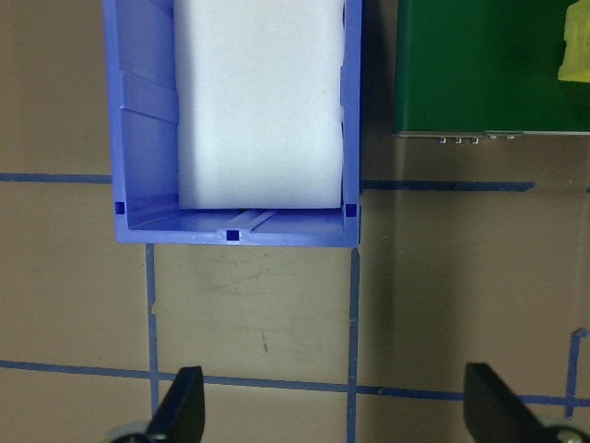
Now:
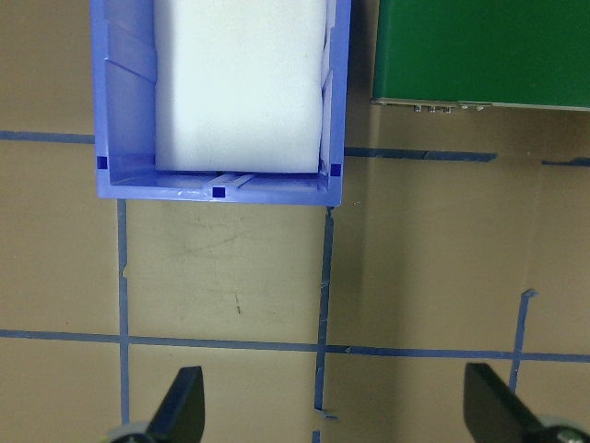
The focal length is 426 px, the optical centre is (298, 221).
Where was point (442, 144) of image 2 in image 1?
[473, 173]
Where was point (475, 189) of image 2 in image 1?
[512, 220]
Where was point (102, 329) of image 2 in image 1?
[133, 364]
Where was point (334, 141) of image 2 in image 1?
[348, 180]
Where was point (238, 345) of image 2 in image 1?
[265, 384]
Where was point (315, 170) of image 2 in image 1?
[338, 205]
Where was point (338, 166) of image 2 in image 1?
[354, 206]
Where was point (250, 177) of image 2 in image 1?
[271, 214]
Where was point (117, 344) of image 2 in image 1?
[148, 380]
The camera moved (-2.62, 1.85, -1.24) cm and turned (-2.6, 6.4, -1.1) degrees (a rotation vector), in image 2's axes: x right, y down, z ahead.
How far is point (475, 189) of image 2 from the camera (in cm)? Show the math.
Match in image 1: (512, 220)
Lens distortion: small
Corrected for the turn = (512, 220) rotated by (2.6, -6.4, 1.1) degrees = (456, 205)
Parallax in x = 456 − 475 = -19 px
Pixels from centre = 456 − 298 = 158 px
Depth = (focal length × move right − pixels from centre × move ahead) / parallax = (426 × (-2.62) − 158 × (-1.24)) / (-19) = (-1116.12 − (-195.92)) / (-19) = -920.2 / (-19) = 48.4 cm
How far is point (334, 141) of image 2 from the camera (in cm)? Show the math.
Match in image 1: (348, 180)
Lens distortion: small
Corrected for the turn = (348, 180) rotated by (2.6, -6.4, 1.1) degrees = (301, 161)
Parallax in x = 301 − 334 = -33 px
Pixels from centre = 301 − 298 = 3 px
Depth = (focal length × move right − pixels from centre × move ahead) / parallax = (426 × (-2.62) − 3 × (-1.24)) / (-33) = (-1116.12 − (-3.72)) / (-33) = -1112.4 / (-33) = 33.7 cm
